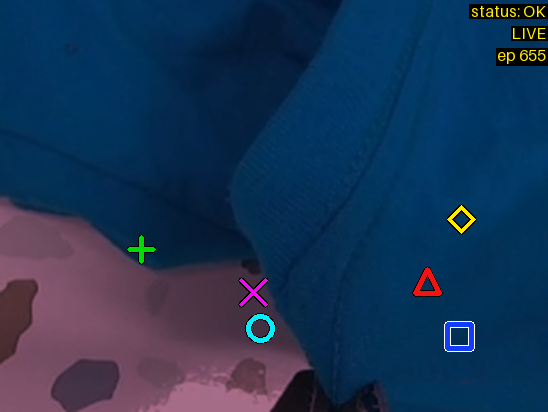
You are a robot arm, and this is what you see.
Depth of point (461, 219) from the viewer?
17.6 cm
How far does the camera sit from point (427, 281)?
17.6 cm
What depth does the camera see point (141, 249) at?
19.4 cm
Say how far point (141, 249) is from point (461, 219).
7.3 cm
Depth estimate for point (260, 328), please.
21.1 cm
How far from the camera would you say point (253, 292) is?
21.0 cm
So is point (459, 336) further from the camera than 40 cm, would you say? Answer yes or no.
No
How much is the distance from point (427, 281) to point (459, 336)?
2.4 cm
